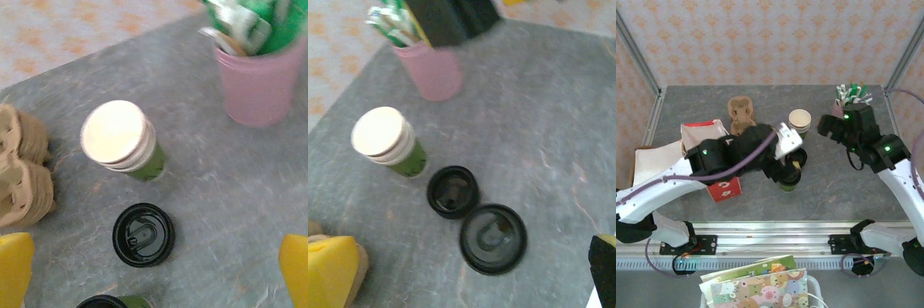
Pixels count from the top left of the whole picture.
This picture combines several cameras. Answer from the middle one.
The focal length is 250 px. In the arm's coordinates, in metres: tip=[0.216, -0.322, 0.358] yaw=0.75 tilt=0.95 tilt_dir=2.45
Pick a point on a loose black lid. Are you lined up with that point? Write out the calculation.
Loose black lid: pixel (452, 191)
Where the gripper would land if it went straight down: (515, 278)
Gap right in the image ≈ -0.094 m
Gap up in the image ≈ 0.140 m
Image right, in the arm's axes = (cos(yaw), sin(yaw)) = (cos(0.75), sin(0.75)) = (0.732, 0.682)
Image up, in the arm's axes = (-sin(yaw), cos(yaw)) = (-0.682, 0.732)
Move = gap right × image right + gap up × image up = -0.094 × (0.732, 0.682) + 0.140 × (-0.682, 0.732) = (-0.164, 0.038) m
Goal = tip + move = (0.216, -0.322) + (-0.164, 0.038) = (0.052, -0.284) m
Distance to move = √((-0.164)² + 0.038²) = 0.168 m
Lined up (within 0.02 m)? 0.168 ≥ 0.02, so no
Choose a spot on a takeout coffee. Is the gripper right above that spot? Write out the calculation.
Takeout coffee: pixel (409, 155)
Where the gripper would land if it went straight down: (515, 278)
Gap right in the image ≈ -0.155 m
Gap up in the image ≈ 0.188 m
Image right, in the arm's axes = (cos(yaw), sin(yaw)) = (cos(0.75), sin(0.75)) = (0.732, 0.682)
Image up, in the arm's axes = (-sin(yaw), cos(yaw)) = (-0.682, 0.732)
Move = gap right × image right + gap up × image up = -0.155 × (0.732, 0.682) + 0.188 × (-0.682, 0.732) = (-0.242, 0.032) m
Goal = tip + move = (0.216, -0.322) + (-0.242, 0.032) = (-0.026, -0.290) m
Distance to move = √((-0.242)² + 0.032²) = 0.244 m
Lined up (within 0.02 m)? 0.244 ≥ 0.02, so no
